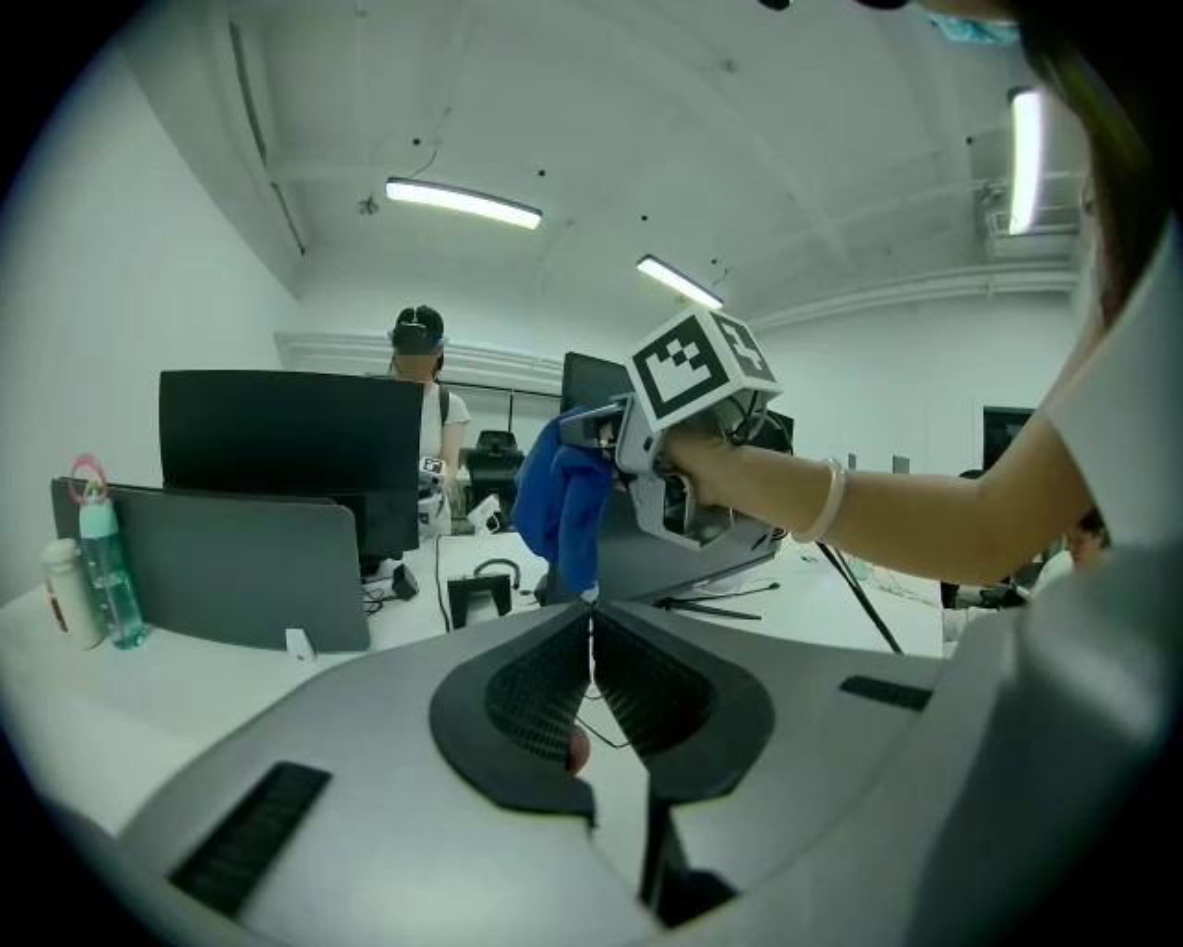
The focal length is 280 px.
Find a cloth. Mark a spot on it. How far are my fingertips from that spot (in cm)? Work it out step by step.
Where the fingertips would meet: at (608, 597), depth ≈ 11.0 cm
Cloth: at (561, 498), depth ≈ 27.3 cm
Forward = object depth − fingertip depth = 27.3 − 11.0 = 16.3 cm
Right of the fingertips ≈ -3.6 cm
Down from the fingertips ≈ -2.4 cm
Distance = √(forward² + right² + down²) = √(16.3² + (-3.6)² + (-2.4)²) = 16.9 cm
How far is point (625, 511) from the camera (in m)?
0.385
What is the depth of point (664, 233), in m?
2.368
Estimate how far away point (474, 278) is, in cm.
271.3
